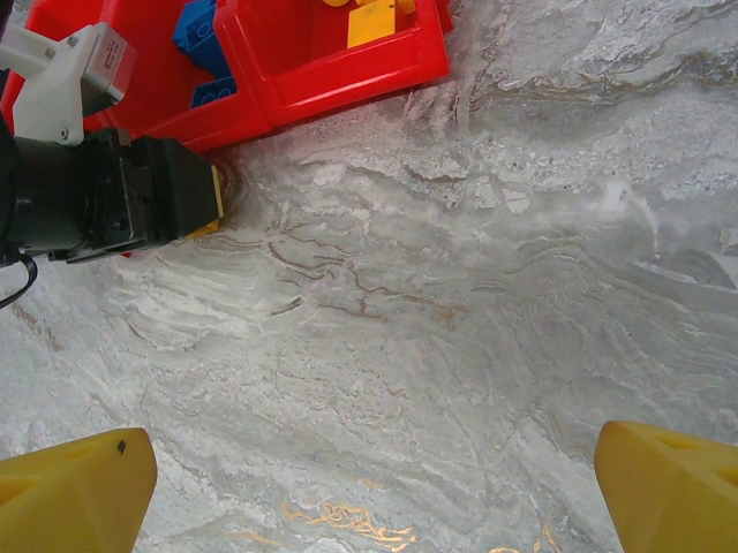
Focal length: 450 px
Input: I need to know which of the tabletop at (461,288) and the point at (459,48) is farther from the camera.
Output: the point at (459,48)
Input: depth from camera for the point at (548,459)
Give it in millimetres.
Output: approx. 198 mm
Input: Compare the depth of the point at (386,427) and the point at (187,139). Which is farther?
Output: the point at (187,139)
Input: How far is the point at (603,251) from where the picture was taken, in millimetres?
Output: approx. 213 mm
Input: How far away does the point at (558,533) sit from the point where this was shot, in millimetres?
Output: approx. 188 mm
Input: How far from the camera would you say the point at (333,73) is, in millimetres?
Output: approx. 269 mm
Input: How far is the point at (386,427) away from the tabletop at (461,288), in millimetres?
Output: approx. 82 mm
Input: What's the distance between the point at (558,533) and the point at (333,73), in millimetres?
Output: approx. 265 mm
